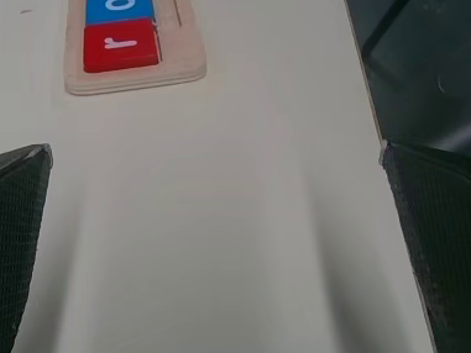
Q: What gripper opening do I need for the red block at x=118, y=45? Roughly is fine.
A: 3 cm.
